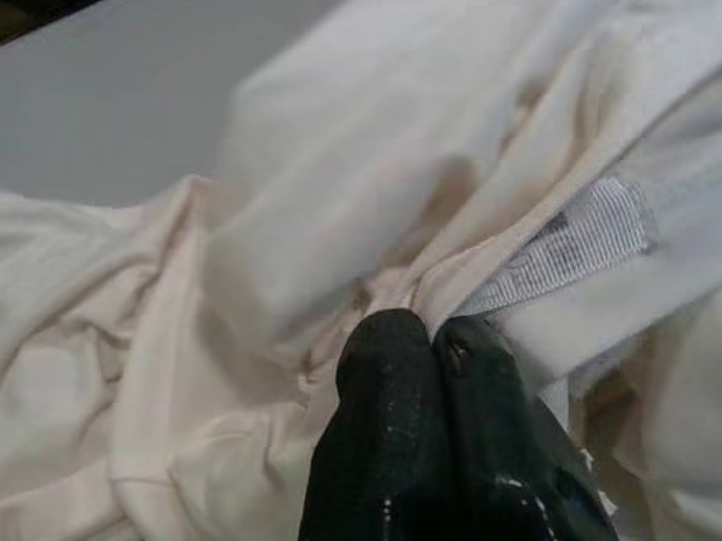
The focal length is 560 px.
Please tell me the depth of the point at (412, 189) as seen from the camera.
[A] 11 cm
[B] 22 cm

A

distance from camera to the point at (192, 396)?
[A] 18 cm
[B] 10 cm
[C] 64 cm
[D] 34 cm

A

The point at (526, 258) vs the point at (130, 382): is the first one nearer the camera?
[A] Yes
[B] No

A

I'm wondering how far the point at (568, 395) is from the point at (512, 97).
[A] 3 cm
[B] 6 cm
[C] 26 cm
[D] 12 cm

B

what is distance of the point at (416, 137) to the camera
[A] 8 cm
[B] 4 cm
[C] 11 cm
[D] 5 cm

C

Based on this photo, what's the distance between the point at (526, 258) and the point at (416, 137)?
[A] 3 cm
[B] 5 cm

A

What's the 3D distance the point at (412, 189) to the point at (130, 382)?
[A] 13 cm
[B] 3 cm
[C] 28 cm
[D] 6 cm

A

